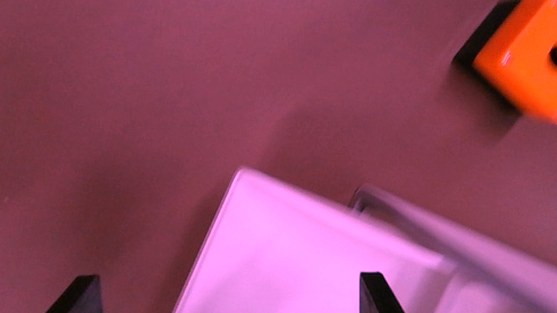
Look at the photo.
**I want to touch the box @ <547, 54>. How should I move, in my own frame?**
It's 0.234 m to the right, 0.091 m up and 0.181 m forward.

